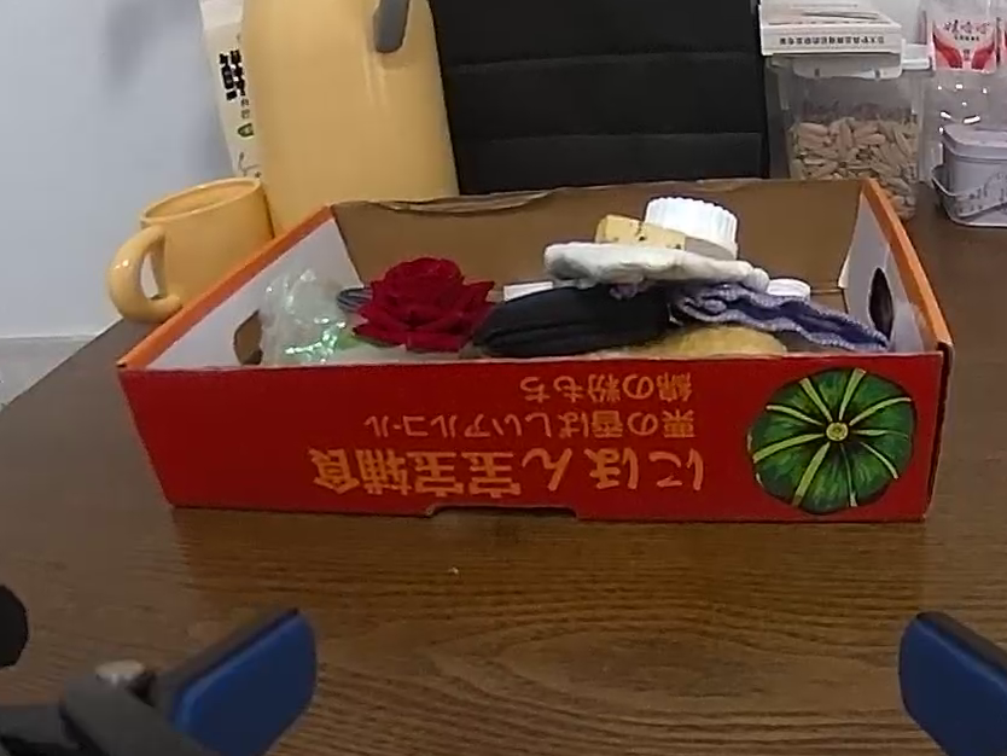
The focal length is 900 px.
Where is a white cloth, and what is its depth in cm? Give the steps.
Position in the image: (570, 261)
Opposite edges: (545, 261), (765, 270)
Size in the image = sqrt((765 - 545)^2 + (270 - 261)^2) = 220 px
Physical size: about 8.4 cm
Distance from the camera = focal length * physical size / size in the image = 900 * 8.4 / 220 = 34.4 cm
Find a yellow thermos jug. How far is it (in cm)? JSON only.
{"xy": [342, 59], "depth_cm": 53.9}
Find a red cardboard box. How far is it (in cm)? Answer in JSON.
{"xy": [804, 436], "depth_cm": 30.8}
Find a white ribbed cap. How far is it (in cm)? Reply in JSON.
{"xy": [691, 217], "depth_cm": 34.2}
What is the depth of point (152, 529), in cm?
36.2
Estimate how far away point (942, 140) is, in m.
0.64
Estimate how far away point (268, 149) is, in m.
0.58
